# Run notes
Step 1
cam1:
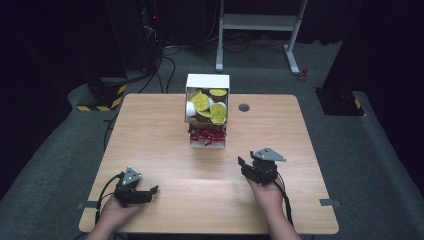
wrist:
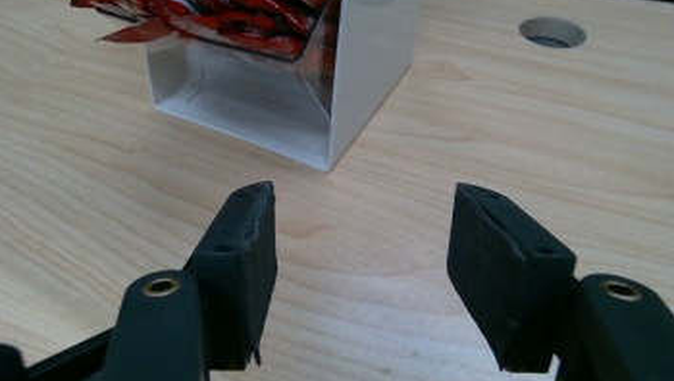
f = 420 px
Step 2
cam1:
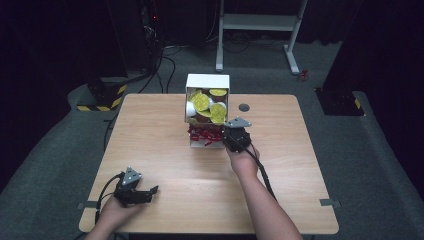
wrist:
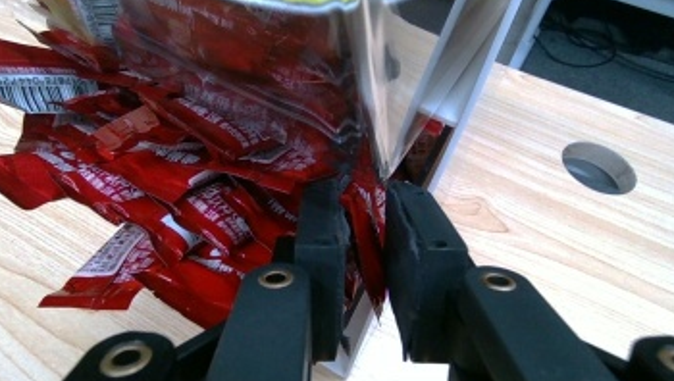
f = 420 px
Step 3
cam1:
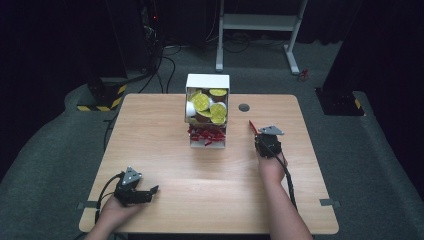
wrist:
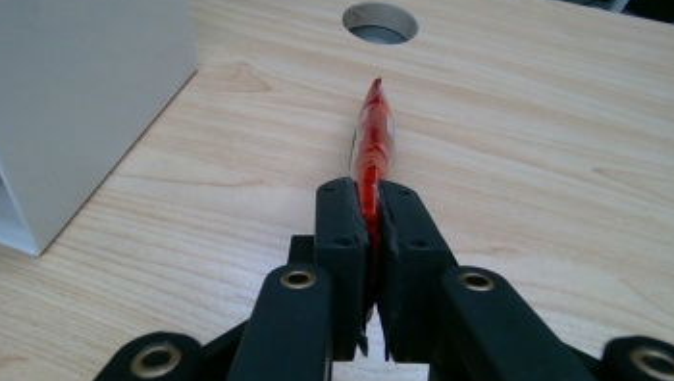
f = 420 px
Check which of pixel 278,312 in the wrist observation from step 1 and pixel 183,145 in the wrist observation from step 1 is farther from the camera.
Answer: pixel 183,145 in the wrist observation from step 1
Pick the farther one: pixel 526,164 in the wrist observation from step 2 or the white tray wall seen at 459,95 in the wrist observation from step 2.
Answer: pixel 526,164 in the wrist observation from step 2
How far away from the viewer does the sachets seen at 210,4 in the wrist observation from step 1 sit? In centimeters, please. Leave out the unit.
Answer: 17.5
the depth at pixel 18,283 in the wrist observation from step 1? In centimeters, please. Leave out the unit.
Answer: 19.6
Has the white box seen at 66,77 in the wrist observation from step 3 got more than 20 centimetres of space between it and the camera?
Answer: no
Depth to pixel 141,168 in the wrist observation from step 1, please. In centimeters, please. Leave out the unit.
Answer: 24.6
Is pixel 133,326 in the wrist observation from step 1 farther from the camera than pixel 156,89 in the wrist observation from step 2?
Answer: no
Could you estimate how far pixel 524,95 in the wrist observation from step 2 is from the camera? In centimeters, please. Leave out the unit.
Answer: 33.8
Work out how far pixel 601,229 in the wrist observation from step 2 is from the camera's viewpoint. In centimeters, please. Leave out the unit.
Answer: 25.7
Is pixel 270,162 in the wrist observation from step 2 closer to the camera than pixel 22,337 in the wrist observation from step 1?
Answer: yes
